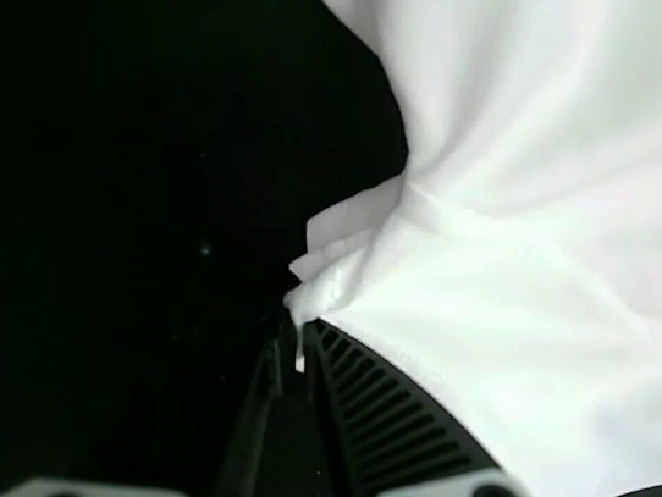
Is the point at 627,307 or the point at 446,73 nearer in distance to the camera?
the point at 446,73

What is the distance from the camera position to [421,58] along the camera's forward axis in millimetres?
123

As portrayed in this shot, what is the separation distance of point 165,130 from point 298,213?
0.130 feet

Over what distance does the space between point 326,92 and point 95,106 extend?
0.186ft

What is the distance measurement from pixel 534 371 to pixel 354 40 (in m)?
0.11

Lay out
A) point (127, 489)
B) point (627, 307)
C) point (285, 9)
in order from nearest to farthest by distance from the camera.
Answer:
1. point (127, 489)
2. point (285, 9)
3. point (627, 307)

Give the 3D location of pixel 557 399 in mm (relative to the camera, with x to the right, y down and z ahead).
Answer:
(70, 47, 174)

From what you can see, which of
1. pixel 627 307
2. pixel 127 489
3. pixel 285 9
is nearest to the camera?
pixel 127 489

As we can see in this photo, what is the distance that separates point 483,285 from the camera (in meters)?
0.15

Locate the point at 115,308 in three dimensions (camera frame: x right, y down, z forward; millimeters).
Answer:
(-65, 18, 166)

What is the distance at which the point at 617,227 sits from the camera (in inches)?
5.80

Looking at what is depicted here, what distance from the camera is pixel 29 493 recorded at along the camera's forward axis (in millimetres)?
75

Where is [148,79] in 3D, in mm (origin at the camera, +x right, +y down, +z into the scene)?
(-44, -40, 131)

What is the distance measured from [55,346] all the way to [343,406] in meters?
0.12

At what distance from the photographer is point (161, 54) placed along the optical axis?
128 millimetres

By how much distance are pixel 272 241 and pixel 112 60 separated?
6.0 centimetres

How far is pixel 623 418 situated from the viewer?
0.18m

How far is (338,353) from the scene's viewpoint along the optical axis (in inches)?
4.56

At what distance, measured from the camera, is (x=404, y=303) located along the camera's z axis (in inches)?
5.84

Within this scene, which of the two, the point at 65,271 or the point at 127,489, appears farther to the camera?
the point at 65,271

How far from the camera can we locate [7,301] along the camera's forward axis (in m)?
0.17

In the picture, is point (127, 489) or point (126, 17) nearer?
point (127, 489)

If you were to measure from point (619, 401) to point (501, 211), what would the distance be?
0.267 ft
